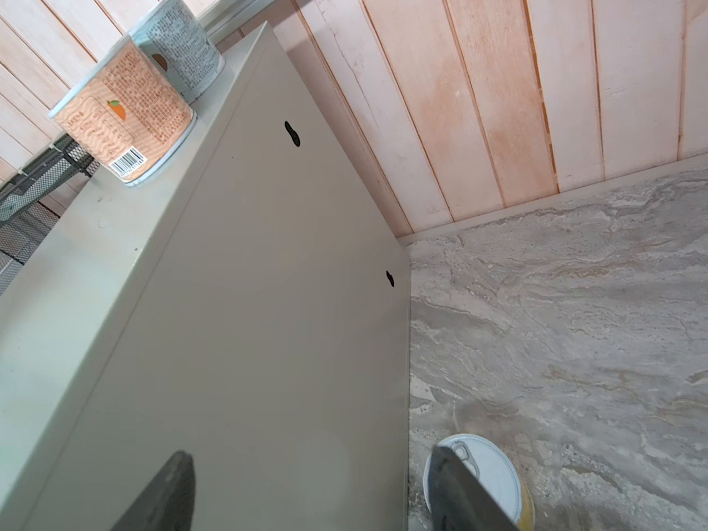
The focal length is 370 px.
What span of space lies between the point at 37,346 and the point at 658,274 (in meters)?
0.514

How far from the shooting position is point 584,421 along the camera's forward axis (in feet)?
1.197

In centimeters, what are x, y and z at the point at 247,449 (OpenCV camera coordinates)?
(-6.2, 9.8, 20.8)

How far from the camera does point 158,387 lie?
0.165 m

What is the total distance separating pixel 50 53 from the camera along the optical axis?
0.462 meters

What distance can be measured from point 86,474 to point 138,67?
0.714 feet

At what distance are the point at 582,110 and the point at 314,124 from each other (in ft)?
1.041

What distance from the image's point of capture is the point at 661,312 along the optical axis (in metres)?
0.389

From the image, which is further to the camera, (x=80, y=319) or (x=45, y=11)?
(x=45, y=11)

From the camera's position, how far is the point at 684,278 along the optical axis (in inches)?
15.66

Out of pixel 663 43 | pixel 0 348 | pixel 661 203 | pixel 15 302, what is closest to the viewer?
pixel 0 348

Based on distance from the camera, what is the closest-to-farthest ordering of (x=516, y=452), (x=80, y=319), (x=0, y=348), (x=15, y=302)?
(x=80, y=319), (x=0, y=348), (x=15, y=302), (x=516, y=452)

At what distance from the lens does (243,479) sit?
0.201 meters

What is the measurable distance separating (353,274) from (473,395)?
0.589ft

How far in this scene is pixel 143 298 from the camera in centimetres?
16.7

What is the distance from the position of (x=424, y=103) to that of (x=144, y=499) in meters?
0.483

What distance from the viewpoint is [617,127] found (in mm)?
474

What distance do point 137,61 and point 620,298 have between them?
0.470 m

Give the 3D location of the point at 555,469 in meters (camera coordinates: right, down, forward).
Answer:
(0.172, 0.166, 0.354)

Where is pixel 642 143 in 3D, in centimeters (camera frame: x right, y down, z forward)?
(33.4, -13.6, 48.6)

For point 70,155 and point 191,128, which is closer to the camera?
point 191,128

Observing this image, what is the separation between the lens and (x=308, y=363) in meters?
0.279

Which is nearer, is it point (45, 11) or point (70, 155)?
point (70, 155)
